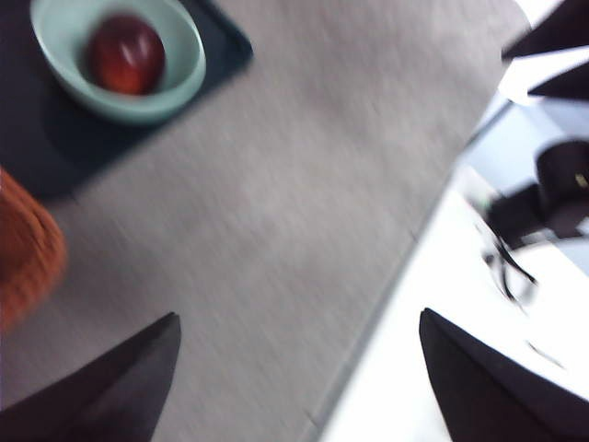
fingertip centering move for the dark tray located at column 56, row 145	left by 193 mm, then up by 12 mm
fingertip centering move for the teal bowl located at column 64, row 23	left by 191 mm, then up by 102 mm
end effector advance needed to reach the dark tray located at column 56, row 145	225 mm
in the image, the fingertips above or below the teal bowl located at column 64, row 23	below
